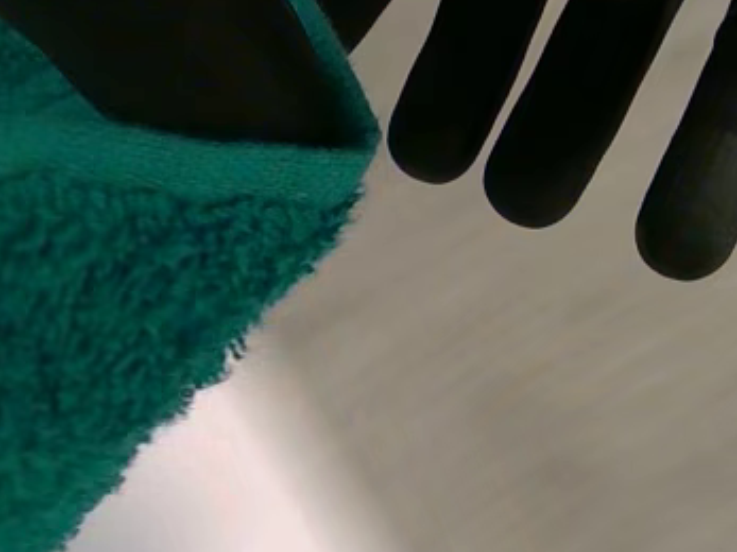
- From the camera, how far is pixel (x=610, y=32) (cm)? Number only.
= 12.5
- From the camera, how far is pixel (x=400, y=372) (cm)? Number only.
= 52.8
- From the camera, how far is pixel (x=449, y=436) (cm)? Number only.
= 51.4
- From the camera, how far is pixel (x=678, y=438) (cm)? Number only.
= 45.5
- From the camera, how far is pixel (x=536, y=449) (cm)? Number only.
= 49.2
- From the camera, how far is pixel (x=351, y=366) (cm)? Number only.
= 54.1
